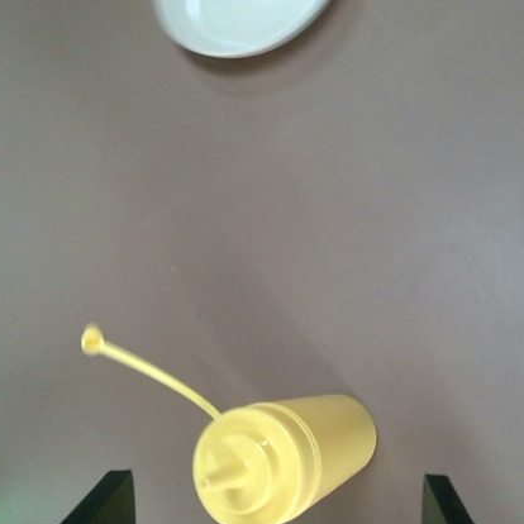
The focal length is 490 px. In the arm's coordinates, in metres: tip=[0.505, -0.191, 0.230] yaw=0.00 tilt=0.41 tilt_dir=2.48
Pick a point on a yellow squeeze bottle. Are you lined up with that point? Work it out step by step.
Yellow squeeze bottle: at (268, 458)
Where the gripper would land: (397, 417)
Gap right in the picture ~ -0.034 m
Gap up in the picture ~ -0.004 m
Picture right, in the arm's axes = (cos(yaw), sin(yaw)) = (cos(0.00), sin(0.00)) = (1.000, 0.000)
Picture up, in the arm's axes = (-sin(yaw), cos(yaw)) = (0.000, 1.000)
Move = gap right * picture right + gap up * picture up = -0.034 * (1.000, 0.000) + (-0.004) * (0.000, 1.000) = (-0.034, -0.004) m
Target = tip + move = (0.505, -0.191) + (-0.034, -0.004) = (0.471, -0.195) m
Distance to move = sqrt((-0.034)**2 + (-0.004)**2) = 0.034 m
Lined up (within 0.02 m)? 0.034 >= 0.02, so no
